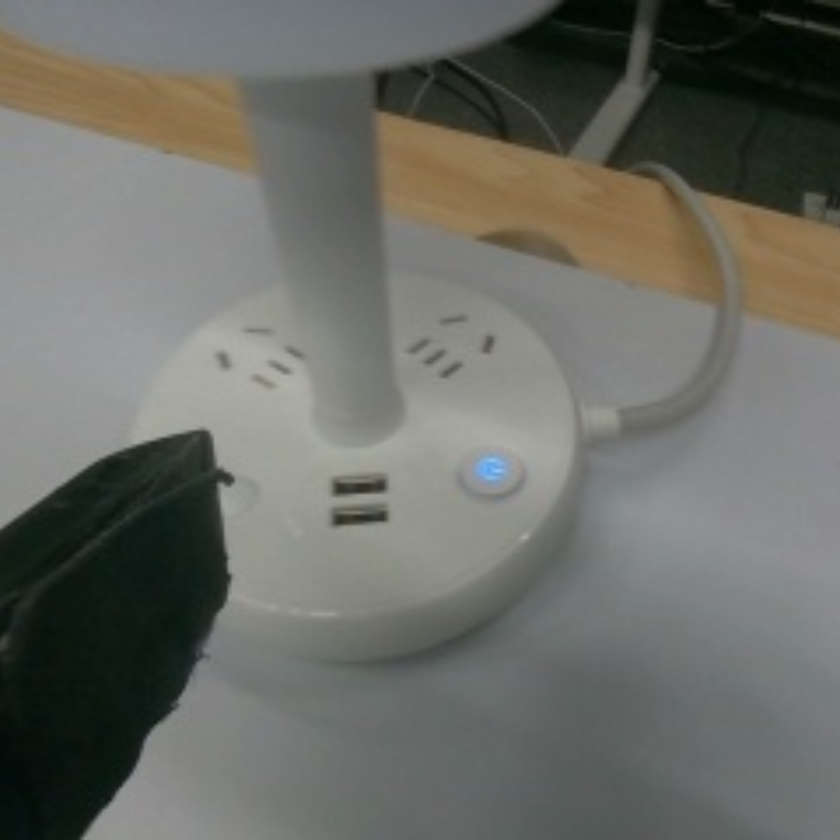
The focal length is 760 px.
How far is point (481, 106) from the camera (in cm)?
159.8
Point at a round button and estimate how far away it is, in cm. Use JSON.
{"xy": [491, 474], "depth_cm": 19.0}
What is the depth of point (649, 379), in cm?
25.3
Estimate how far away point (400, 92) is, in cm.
164.1
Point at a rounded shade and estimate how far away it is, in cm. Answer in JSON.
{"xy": [250, 40], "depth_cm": 8.6}
